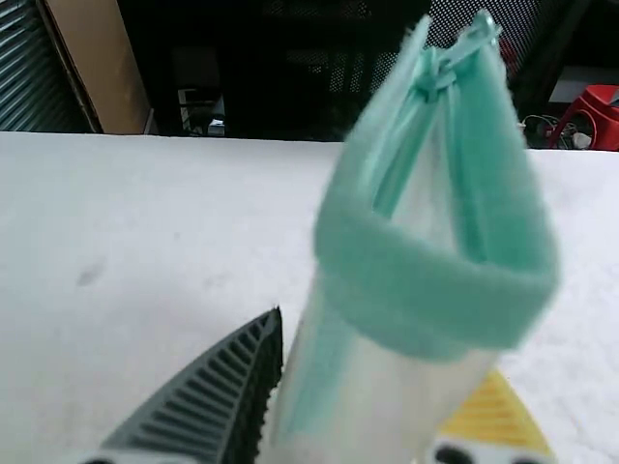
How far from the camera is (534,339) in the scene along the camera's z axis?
0.31 meters

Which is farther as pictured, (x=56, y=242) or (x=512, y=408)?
(x=56, y=242)

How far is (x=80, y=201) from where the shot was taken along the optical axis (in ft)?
1.25

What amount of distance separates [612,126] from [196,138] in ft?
4.91

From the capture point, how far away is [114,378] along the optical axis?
261 millimetres

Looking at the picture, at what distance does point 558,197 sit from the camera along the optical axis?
17.57 inches

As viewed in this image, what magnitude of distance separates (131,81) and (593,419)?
4.115 feet

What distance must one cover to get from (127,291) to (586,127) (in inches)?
67.92

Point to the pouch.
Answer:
(427,290)

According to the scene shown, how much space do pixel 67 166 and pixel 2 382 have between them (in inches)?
8.98

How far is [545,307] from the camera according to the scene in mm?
297

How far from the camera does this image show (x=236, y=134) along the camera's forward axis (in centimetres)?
68.9

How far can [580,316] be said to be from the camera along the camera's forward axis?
32.7cm

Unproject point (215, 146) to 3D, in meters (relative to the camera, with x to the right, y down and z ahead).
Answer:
(-0.101, -0.091, 0.465)

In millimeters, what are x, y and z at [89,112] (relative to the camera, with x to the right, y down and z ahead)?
(-472, -256, 940)

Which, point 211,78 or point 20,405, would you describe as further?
point 211,78

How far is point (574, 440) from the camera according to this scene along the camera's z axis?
9.99 inches

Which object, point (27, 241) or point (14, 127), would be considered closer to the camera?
point (27, 241)
